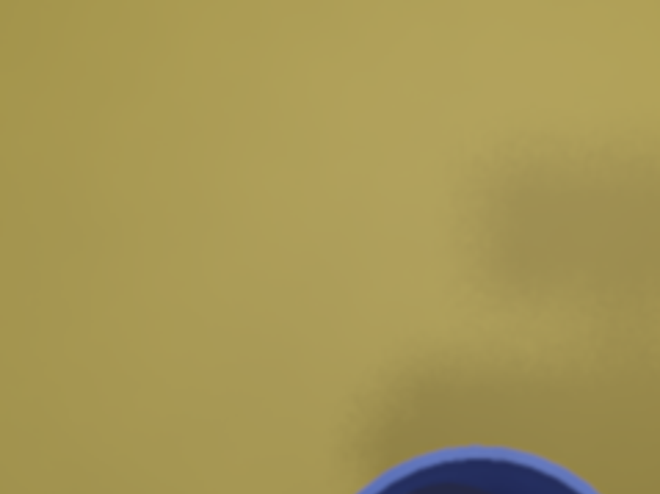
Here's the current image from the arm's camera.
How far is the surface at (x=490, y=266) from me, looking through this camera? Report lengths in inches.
19.8 inches
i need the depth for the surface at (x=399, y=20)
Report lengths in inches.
20.0 inches
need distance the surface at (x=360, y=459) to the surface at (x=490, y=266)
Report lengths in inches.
3.0 inches
